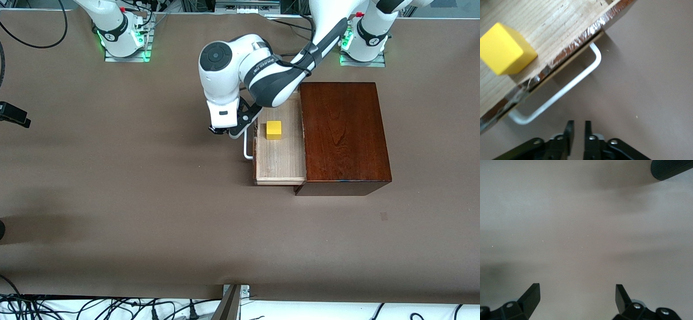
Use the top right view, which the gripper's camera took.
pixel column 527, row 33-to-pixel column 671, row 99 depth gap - 0.122 meters.
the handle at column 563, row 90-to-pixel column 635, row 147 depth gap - 0.152 meters.
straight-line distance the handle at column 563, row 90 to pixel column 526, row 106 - 0.205 meters.
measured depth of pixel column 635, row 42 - 0.322 meters.
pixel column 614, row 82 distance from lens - 0.332 meters.
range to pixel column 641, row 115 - 0.338 meters.
